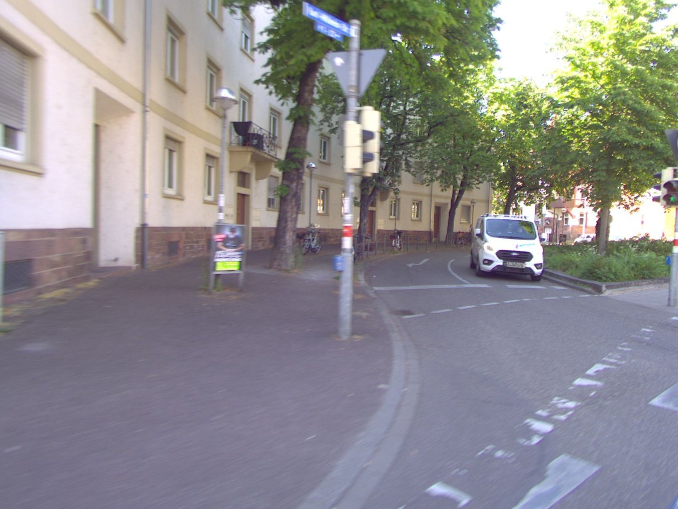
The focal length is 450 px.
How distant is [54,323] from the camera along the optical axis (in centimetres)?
556

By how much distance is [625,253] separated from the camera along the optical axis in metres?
14.3

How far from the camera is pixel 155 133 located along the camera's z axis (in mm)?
11615

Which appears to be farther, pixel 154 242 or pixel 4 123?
pixel 154 242

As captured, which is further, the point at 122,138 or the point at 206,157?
the point at 206,157

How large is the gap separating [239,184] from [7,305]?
46.0ft

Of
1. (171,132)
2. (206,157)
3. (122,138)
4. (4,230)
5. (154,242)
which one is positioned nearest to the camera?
(4,230)

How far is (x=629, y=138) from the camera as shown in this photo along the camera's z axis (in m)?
14.9

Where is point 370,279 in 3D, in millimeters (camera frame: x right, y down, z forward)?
(921, 704, 13152)

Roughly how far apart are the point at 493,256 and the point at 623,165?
667cm

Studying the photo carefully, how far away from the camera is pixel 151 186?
11542 millimetres

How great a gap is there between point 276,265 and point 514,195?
31.6 metres

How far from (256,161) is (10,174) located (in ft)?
46.2

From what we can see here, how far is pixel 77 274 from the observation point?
316 inches

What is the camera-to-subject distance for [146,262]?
11017mm

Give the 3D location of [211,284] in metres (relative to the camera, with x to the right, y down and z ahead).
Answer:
(-2.38, 0.53, 8.61)

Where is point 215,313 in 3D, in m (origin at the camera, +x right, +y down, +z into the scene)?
(-1.85, 0.85, 6.88)

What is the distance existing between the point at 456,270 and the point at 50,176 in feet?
40.1

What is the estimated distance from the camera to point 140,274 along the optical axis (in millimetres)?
10149

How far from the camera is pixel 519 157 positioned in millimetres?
32684

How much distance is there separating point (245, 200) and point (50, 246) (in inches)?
498

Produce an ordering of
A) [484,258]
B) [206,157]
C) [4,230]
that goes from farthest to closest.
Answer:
1. [206,157]
2. [484,258]
3. [4,230]
